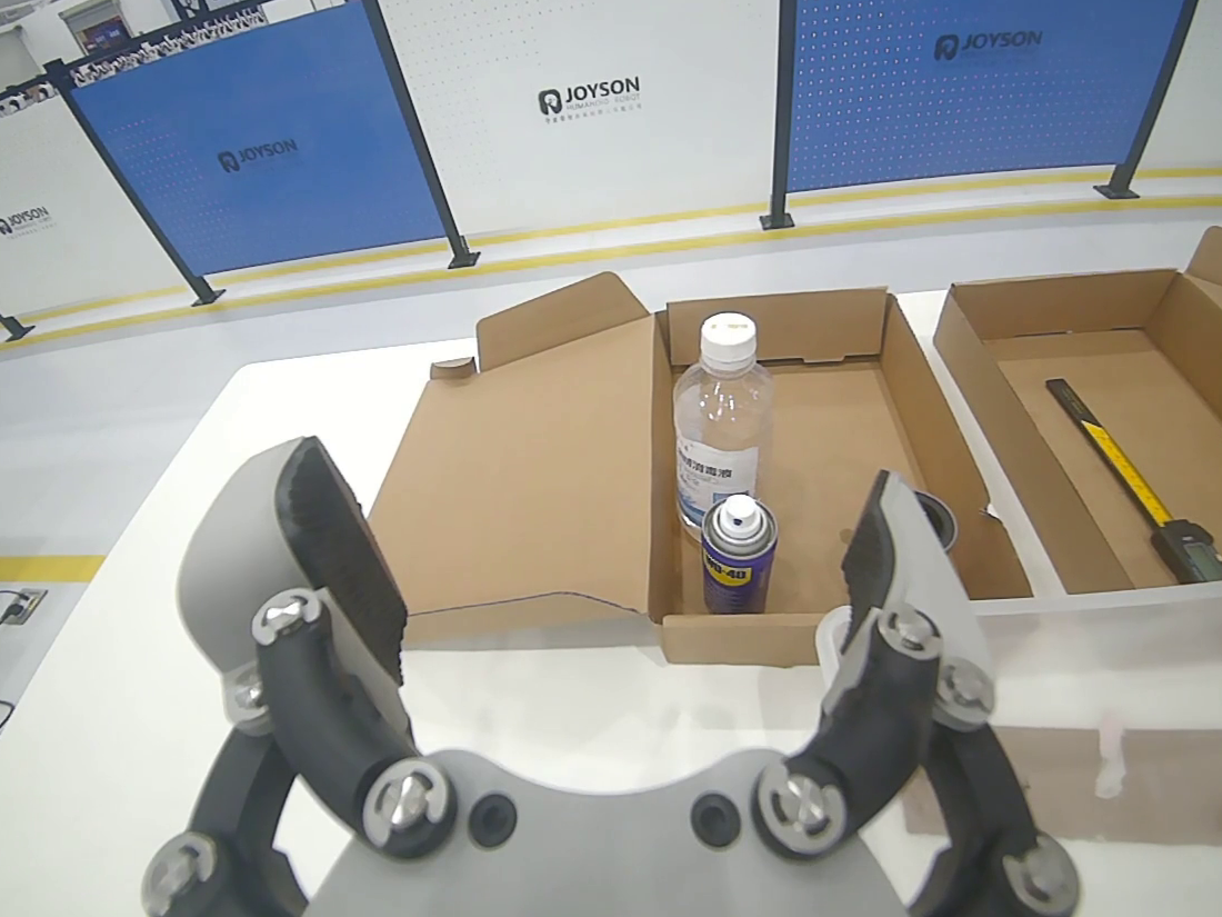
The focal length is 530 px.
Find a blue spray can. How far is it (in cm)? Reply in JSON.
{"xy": [740, 552], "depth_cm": 29.8}
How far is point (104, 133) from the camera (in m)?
2.191
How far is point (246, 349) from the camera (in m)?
2.291
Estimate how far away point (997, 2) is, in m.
1.737
